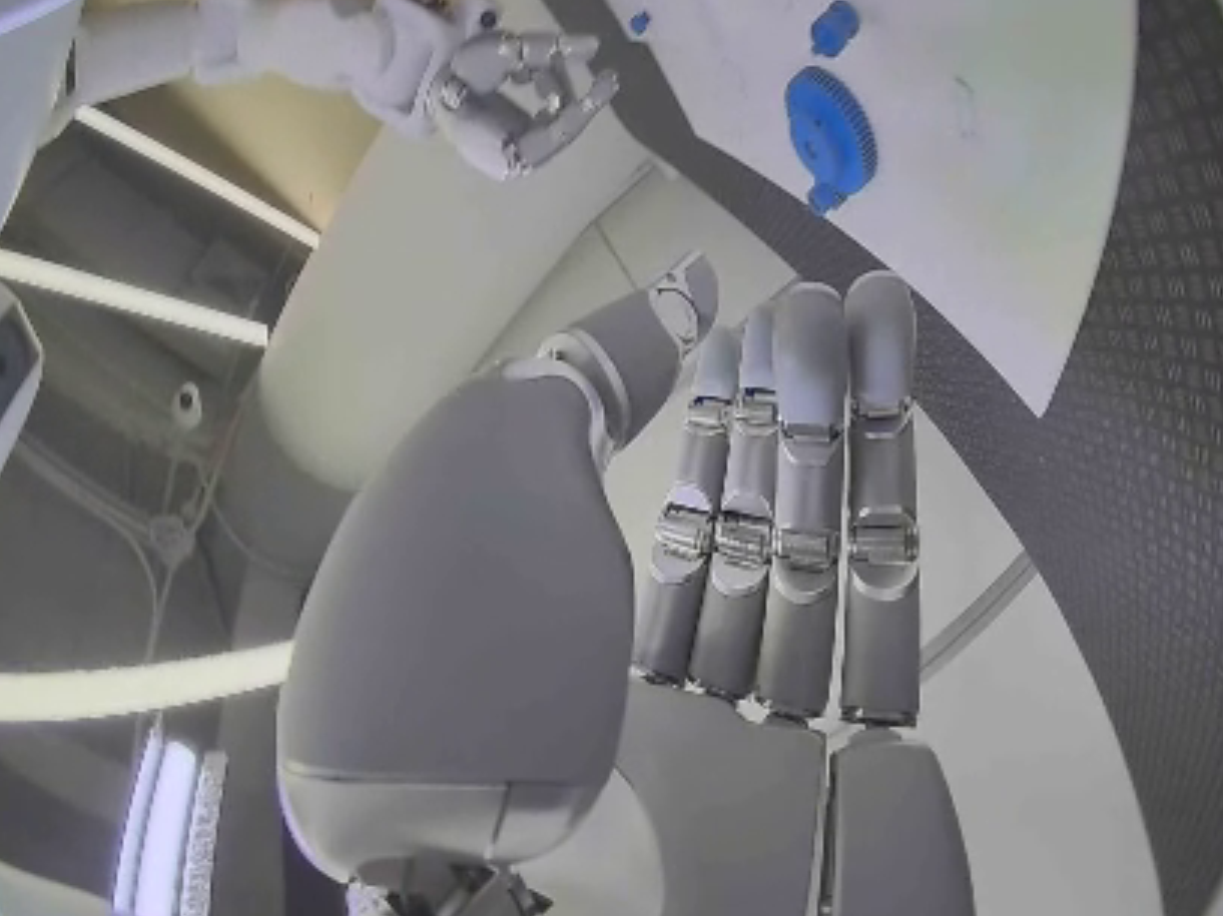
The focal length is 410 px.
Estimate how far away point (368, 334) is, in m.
1.360
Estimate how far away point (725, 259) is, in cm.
126.4
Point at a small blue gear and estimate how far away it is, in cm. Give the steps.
Pixel: (830, 136)
Edges: (810, 67), (850, 193)
Apparent size = sqrt((850 - 810)**2 + (193 - 67)**2) = 132 px
Actual size ~ 5.7 cm
Depth = focal length * actual size / apparent size = 410 * 5.7 / 132 = 17.7 cm
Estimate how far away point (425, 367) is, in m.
1.540
